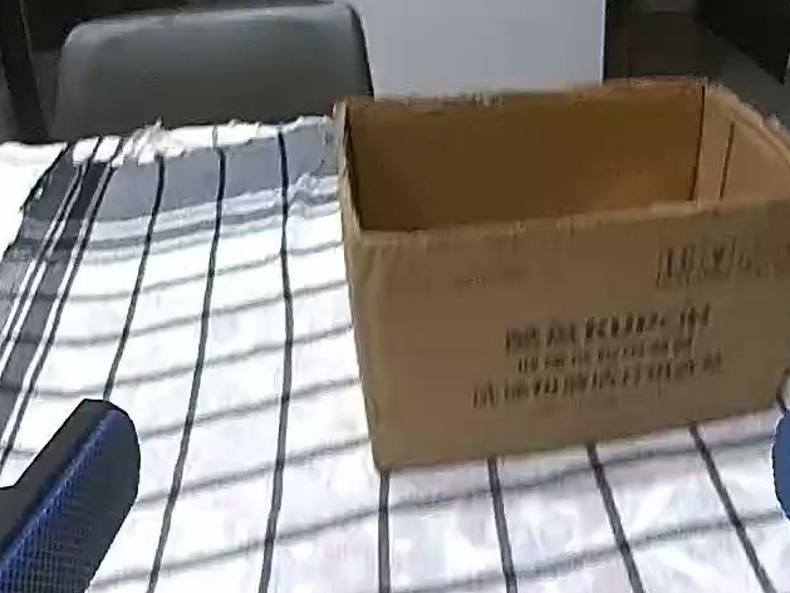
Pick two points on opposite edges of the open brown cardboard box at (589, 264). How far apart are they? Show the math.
Actual span ≈ 20.7 cm
Edge pixels: (574, 85), (604, 439)
Span in pixels = sqrt((604 - 574)^2 + (439 - 85)^2) = 355 px
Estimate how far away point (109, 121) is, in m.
0.815
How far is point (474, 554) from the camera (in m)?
0.345
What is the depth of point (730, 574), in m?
0.324
